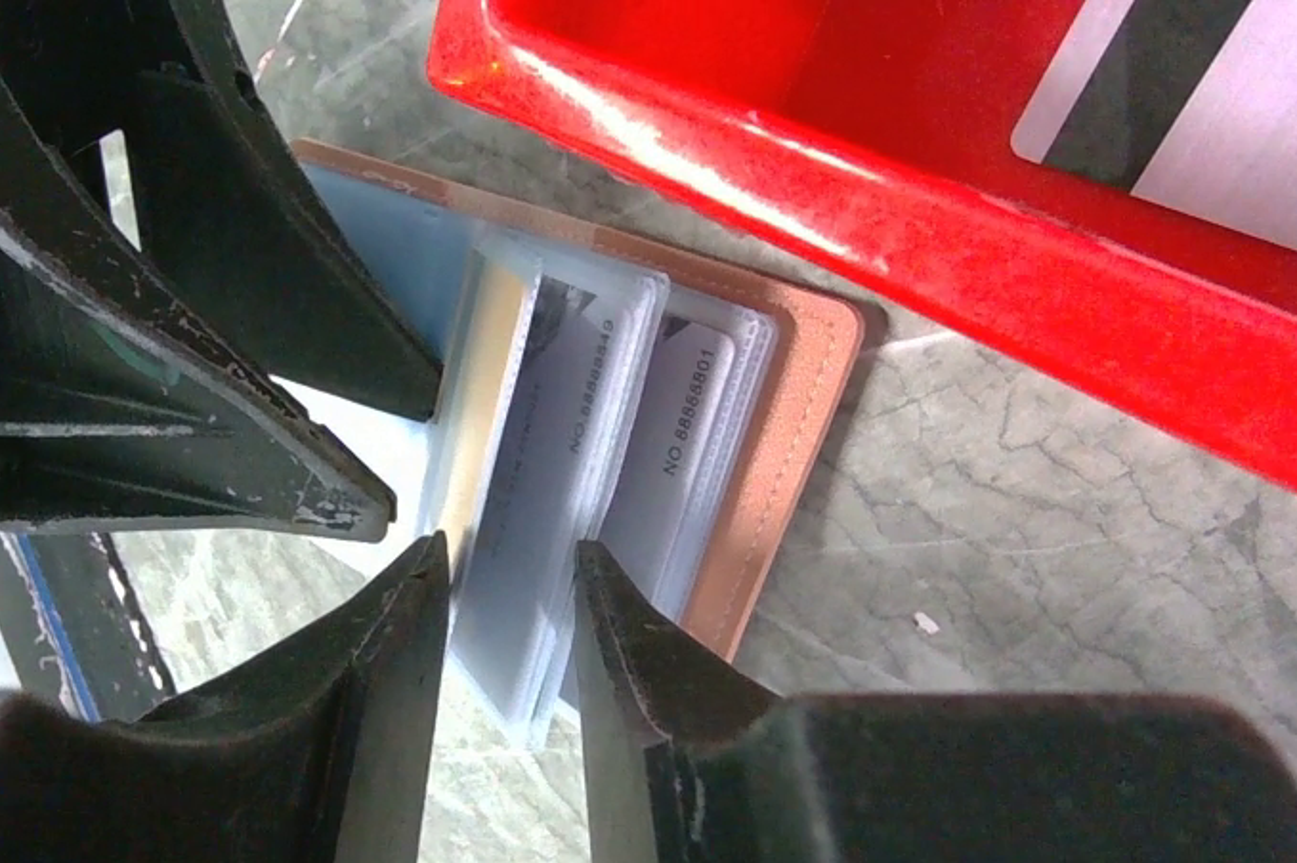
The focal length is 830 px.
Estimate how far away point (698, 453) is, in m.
0.155
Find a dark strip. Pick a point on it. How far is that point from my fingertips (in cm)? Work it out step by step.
Where the fingertips would meet: at (506, 558), depth ≈ 14.9 cm
Dark strip: at (1122, 115), depth ≈ 11.7 cm
Ahead = object depth − fingertip depth = 11.7 − 14.9 = -3.2 cm
Right of the fingertips ≈ 8.9 cm
Down from the fingertips ≈ -6.7 cm
Distance = √(ahead² + right² + down²) = √((-3.2)² + 8.9² + (-6.7)²) = 11.6 cm
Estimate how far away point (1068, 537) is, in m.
0.131
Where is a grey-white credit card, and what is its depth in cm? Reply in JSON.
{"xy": [1179, 109], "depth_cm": 11.3}
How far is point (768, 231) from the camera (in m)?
0.075
